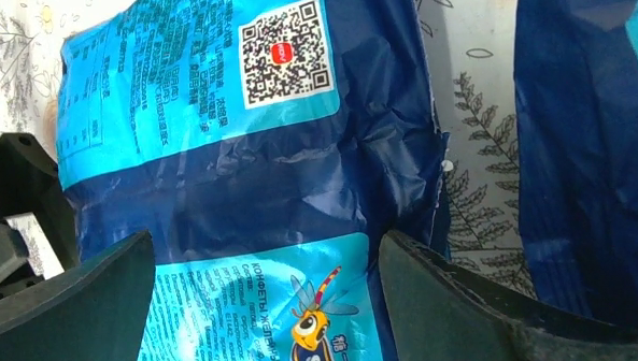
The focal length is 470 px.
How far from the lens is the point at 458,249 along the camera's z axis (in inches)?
5.68

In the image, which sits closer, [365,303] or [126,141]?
[365,303]

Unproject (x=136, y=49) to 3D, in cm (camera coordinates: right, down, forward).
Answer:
(-6.9, -4.9, 16.9)

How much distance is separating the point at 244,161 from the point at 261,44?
3.6cm

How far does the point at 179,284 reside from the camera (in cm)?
15.5

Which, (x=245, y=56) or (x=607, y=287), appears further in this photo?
(x=245, y=56)

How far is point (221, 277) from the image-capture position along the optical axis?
14.6 centimetres

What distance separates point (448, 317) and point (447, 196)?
0.05 m

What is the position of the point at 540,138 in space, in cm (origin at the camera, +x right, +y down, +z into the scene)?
(4.7, -0.9, 10.5)

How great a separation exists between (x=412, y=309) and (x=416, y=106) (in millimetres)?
52

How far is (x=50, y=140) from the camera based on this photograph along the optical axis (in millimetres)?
285

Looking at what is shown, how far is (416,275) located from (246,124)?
0.07 m

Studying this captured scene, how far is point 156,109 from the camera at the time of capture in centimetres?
15.9

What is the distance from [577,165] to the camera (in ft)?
0.32

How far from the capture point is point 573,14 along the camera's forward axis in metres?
0.09

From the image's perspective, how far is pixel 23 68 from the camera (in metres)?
0.30

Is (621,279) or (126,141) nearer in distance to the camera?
(621,279)

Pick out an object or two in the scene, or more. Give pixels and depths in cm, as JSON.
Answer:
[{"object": "glossy blue plastic candy bag", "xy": [260, 158], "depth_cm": 13.8}]
